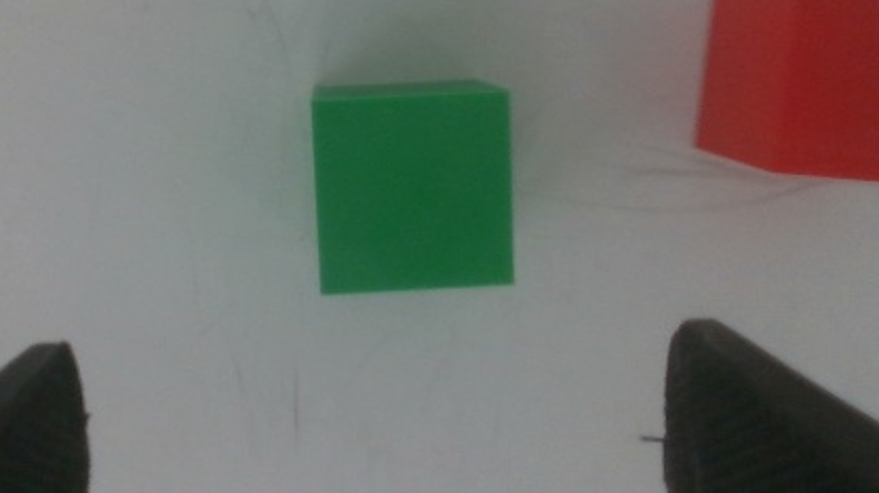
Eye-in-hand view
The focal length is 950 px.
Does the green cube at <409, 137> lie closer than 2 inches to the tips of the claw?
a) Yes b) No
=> b
